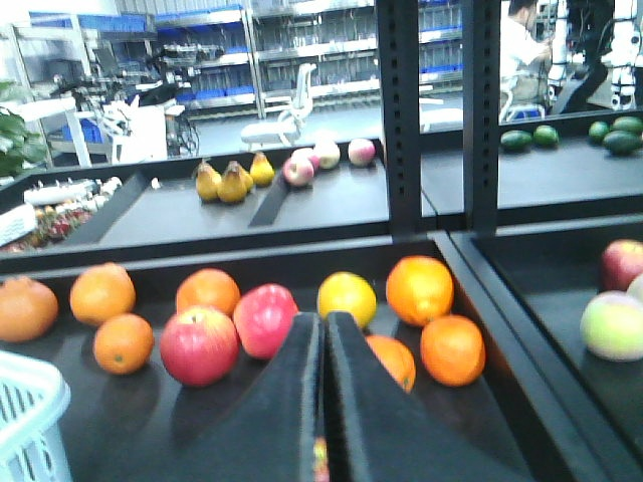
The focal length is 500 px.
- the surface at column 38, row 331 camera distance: 0.77 meters.
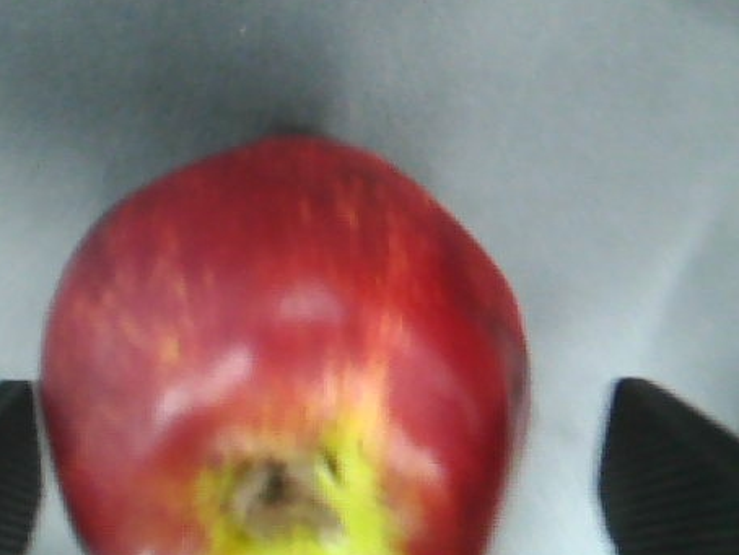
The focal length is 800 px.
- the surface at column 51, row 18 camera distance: 0.15 meters.
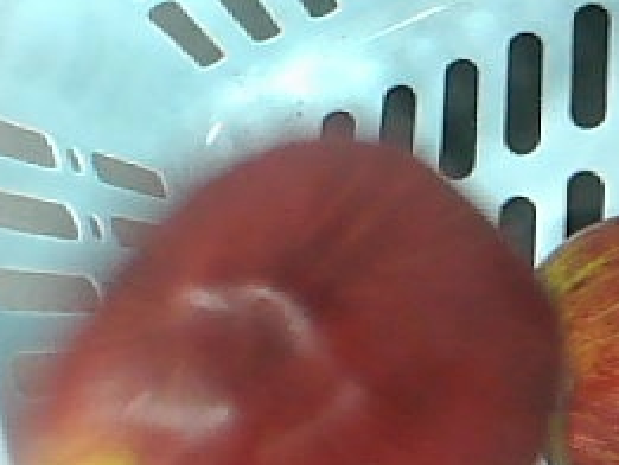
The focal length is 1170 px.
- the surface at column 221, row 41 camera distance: 0.31 meters.
